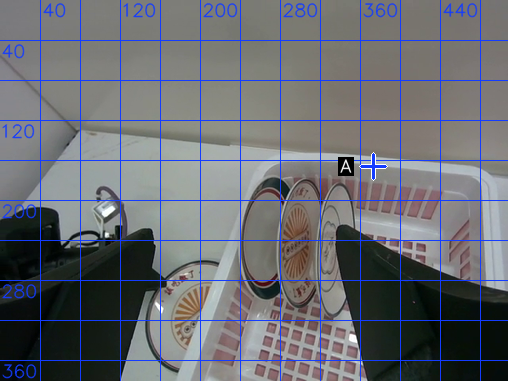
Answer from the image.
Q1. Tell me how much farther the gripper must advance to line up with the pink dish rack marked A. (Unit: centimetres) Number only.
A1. 22.7

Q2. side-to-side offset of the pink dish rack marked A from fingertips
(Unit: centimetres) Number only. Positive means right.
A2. +17.1

